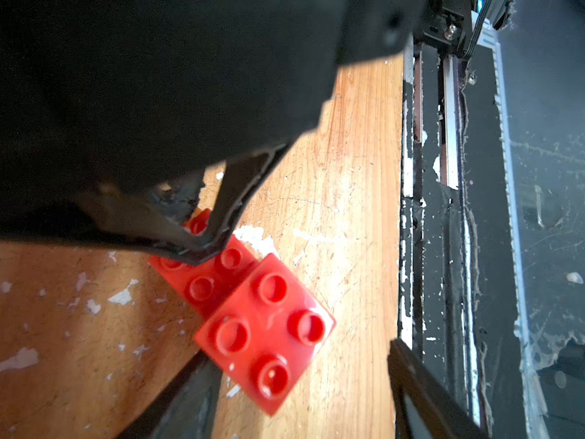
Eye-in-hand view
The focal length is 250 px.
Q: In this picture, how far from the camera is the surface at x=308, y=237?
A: approx. 0.175 m
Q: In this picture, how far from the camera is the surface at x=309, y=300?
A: approx. 0.097 m
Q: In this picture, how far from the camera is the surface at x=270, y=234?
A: approx. 0.173 m
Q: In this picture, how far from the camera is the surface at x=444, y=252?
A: approx. 0.196 m
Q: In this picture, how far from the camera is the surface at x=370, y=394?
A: approx. 0.160 m
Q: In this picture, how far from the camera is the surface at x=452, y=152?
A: approx. 0.220 m
